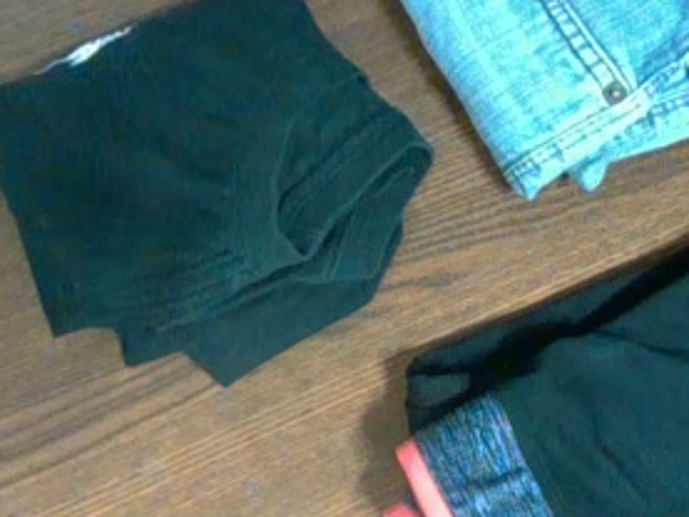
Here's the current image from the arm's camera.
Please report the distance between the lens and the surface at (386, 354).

36.2 centimeters from the camera.

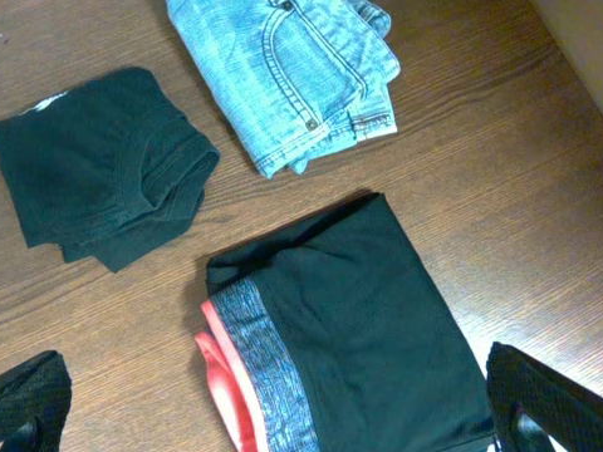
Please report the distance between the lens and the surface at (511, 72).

42.4 centimeters from the camera.

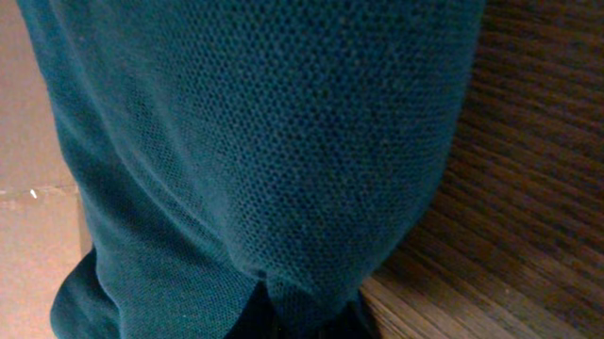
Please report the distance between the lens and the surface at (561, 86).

5.8 centimeters from the camera.

